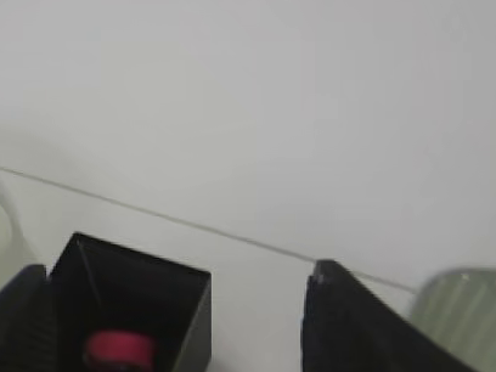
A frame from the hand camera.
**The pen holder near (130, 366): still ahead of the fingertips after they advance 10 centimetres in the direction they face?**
yep

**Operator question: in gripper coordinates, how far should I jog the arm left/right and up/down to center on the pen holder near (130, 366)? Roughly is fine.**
Shift 2 centimetres to the left and 15 centimetres down.

